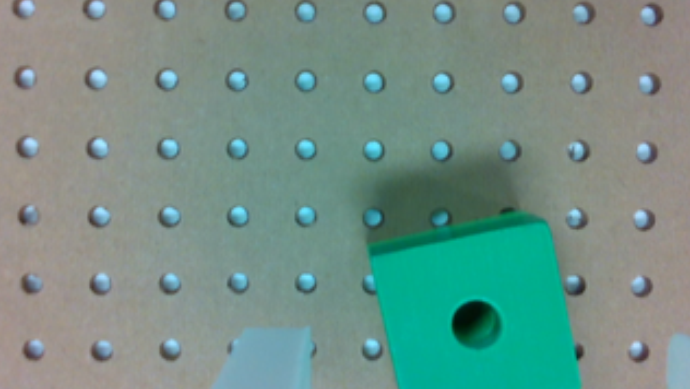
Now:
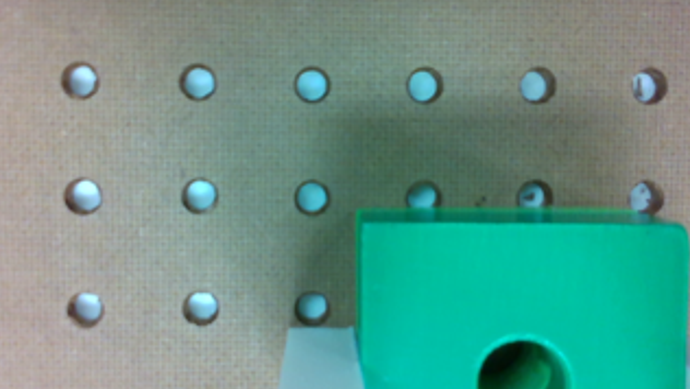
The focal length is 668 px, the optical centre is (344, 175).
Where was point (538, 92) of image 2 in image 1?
[510, 154]
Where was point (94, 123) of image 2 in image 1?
[245, 173]
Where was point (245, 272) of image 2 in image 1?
[333, 262]
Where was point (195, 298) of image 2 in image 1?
[302, 277]
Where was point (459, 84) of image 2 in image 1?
[462, 149]
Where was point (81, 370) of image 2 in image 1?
[235, 320]
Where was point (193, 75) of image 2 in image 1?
[302, 144]
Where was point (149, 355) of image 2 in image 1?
[275, 311]
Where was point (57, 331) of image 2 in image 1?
[221, 296]
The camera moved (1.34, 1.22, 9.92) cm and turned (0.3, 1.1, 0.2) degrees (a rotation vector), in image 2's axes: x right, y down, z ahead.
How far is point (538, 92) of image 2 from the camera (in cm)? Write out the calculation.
In image 1: (510, 154)
Lens distortion: small
Without the rotation = (510, 154) rotated by (-0.3, -1.1, -0.2) degrees = (496, 157)
Shift in y = 157 - 92 = 65 px
Pixels from centre = 157 - 175 = -18 px
Depth = (focal length * move down - pixels from centre * move ahead) / shift = (668 * 1.22 - (-18) * 9.92) / 65 = (814.96 - (-178.56)) / 65 = 993.52 / 65 = 15.3 cm
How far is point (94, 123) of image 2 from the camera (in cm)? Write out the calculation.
In image 1: (245, 173)
Lens distortion: small
Without the rotation = (245, 173) rotated by (-0.3, -1.1, -0.2) degrees = (232, 177)
Shift in x = 232 - 94 = 138 px
Pixels from centre = 232 - 344 = -112 px
Depth = (focal length * move right - pixels from centre * move ahead) / shift = (668 * 1.34 - (-112) * 9.92) / 138 = (895.12 - (-1111.04)) / 138 = 2006.16 / 138 = 14.5 cm
